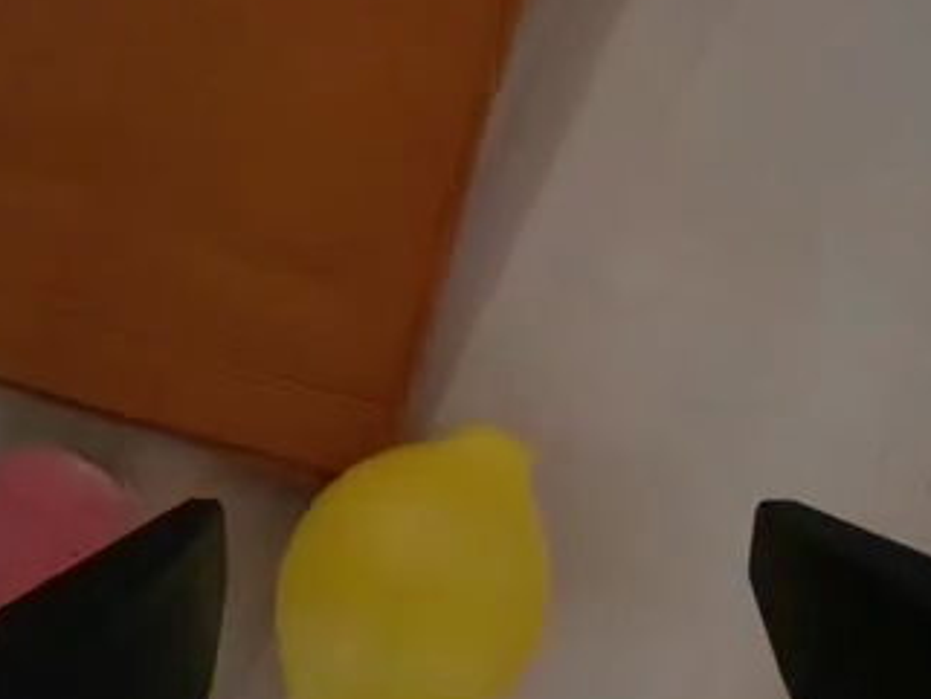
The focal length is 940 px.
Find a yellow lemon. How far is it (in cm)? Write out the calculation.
Position in the image: (413, 598)
Edges: (277, 623), (548, 574)
Size in pixels = √((548 − 277)² + (623 − 574)²) = 275 px
Physical size ≈ 4.3 cm
Depth = focal length × physical size ÷ size in pixels = 940 × 4.3 ÷ 275 = 14.7 cm
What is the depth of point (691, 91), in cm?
17.9
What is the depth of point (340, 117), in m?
0.166
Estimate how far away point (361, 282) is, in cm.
16.5
